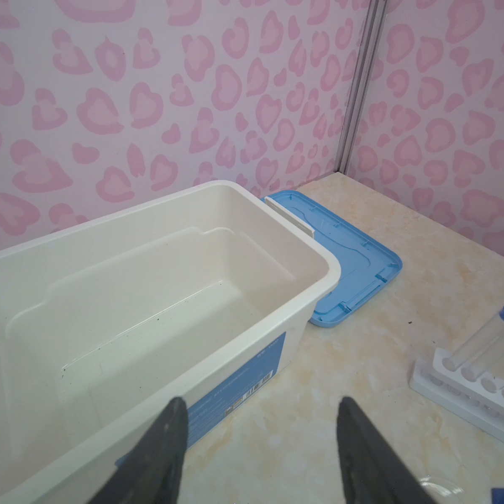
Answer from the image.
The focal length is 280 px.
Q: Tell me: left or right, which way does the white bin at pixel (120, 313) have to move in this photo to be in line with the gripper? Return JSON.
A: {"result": "right"}
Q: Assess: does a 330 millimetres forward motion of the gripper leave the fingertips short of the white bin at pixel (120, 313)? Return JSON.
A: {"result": false}
